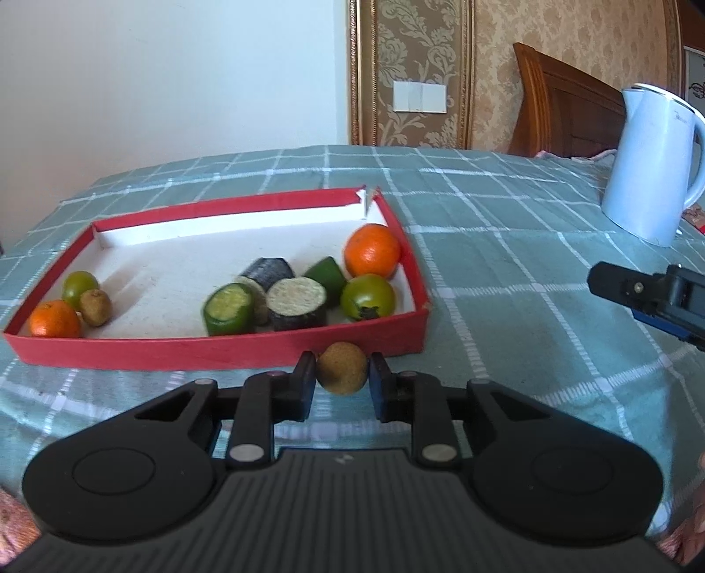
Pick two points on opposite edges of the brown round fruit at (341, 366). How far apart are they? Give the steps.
Physical size ≈ 2.3 cm
Edge pixels: (341, 341), (341, 394)
Size in pixels = 394 − 341 = 53 px
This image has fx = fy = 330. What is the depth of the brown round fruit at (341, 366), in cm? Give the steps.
Depth = focal length × physical size / size in pixels = 330 × 2.3 / 53 = 14.3 cm
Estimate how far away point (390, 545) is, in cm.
3.7
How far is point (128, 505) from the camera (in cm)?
3.8
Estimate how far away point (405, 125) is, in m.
0.86
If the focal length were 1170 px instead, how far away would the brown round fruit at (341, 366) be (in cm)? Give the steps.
Depth = focal length × physical size / size in pixels = 1170 × 2.3 / 53 = 50.8 cm
